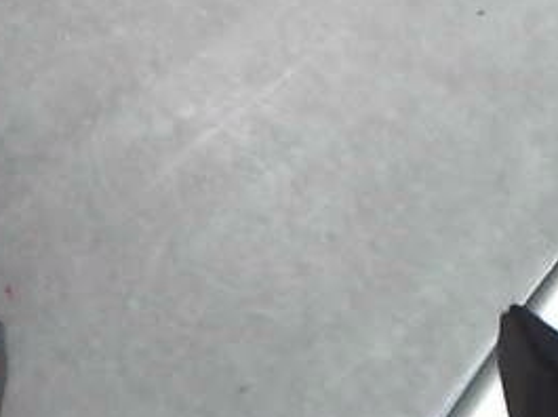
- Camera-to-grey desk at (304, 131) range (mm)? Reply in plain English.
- Looks like 412 millimetres.
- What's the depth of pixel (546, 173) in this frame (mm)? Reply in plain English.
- Around 465 millimetres.
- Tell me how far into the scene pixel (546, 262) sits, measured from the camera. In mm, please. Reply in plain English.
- 446 millimetres or so.
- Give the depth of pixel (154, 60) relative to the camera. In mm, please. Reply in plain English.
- 391 millimetres or so.
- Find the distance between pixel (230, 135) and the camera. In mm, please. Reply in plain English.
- Close to 395 millimetres.
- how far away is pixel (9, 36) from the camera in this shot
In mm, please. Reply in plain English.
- Roughly 366 millimetres.
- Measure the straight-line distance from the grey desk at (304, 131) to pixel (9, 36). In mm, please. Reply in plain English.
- About 129 millimetres.
